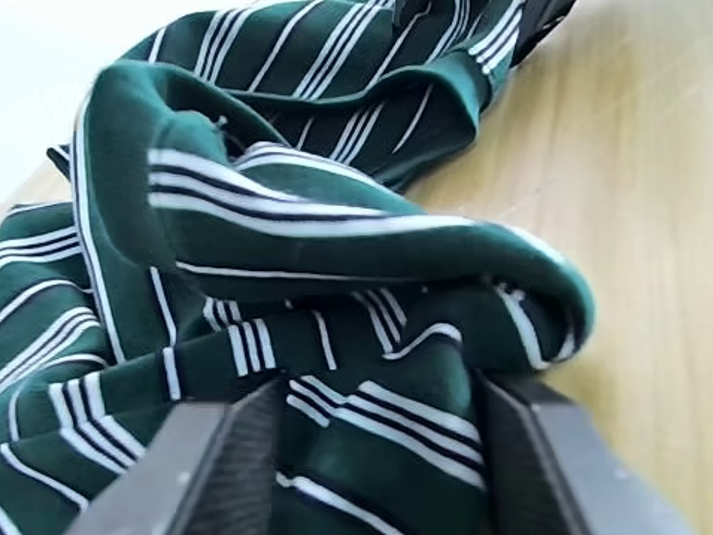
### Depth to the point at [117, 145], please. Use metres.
0.119 m

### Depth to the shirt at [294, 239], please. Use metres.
0.101 m

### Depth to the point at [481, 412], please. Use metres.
0.090 m

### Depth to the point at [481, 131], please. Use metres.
0.190 m

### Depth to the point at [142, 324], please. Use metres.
0.154 m

